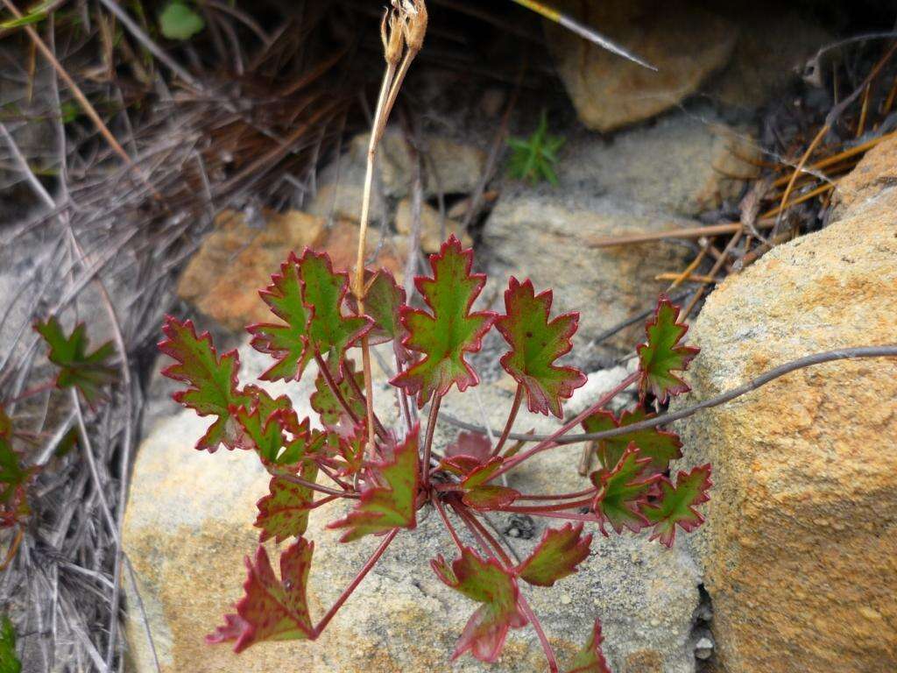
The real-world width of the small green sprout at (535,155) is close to 1.7 cm.
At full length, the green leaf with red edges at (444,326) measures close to 3.2 cm.
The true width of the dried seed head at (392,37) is 0.5 cm.
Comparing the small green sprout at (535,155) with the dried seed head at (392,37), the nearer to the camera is the dried seed head.
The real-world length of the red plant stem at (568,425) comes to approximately 3.7 cm.
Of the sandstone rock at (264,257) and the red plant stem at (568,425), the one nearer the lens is the red plant stem.
